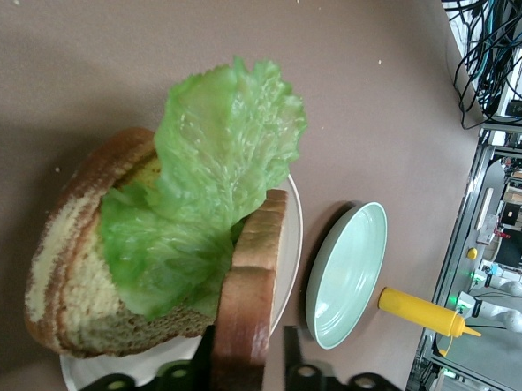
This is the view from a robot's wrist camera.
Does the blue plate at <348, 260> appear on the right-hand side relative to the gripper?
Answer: Yes
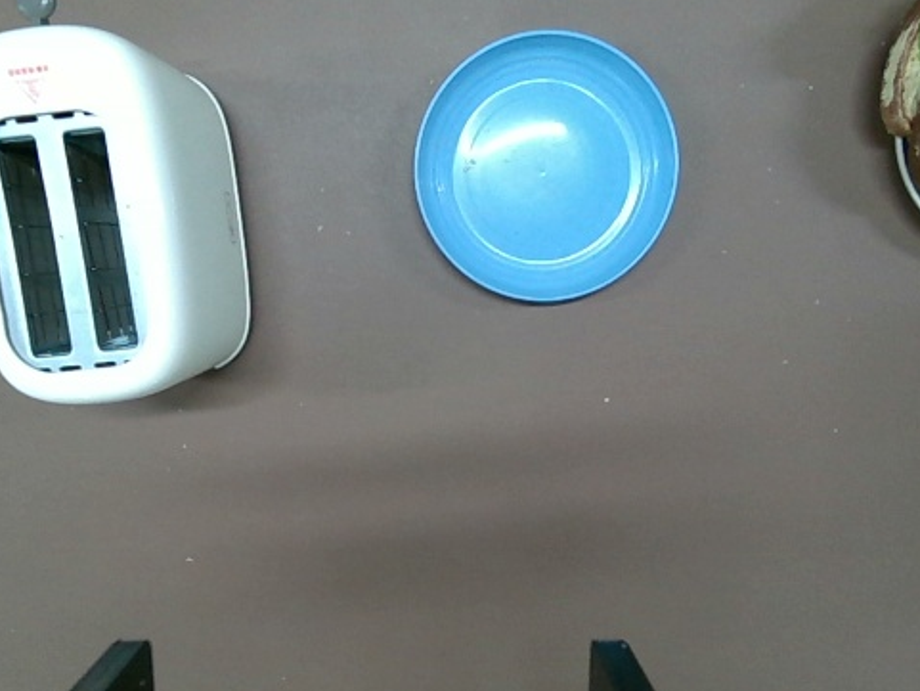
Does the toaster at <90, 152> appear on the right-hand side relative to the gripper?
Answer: No
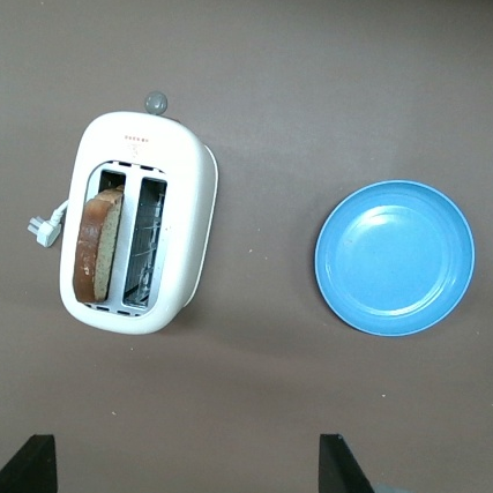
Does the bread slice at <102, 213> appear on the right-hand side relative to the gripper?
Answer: No
